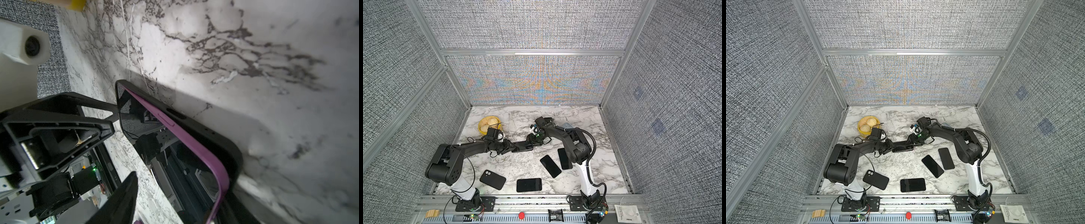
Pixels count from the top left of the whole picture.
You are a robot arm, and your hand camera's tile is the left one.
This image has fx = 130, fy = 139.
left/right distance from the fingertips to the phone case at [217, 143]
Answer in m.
0.027 meters to the right.
